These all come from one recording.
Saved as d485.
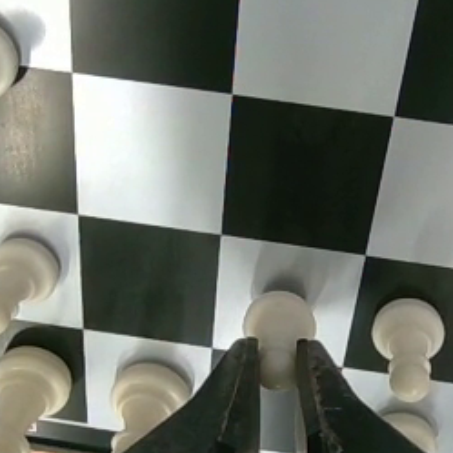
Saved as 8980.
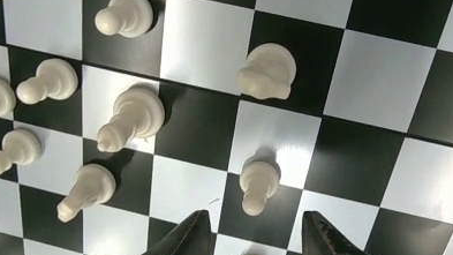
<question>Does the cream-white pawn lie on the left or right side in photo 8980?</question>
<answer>Left</answer>
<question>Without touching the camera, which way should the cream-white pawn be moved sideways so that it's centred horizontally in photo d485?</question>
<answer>Left</answer>
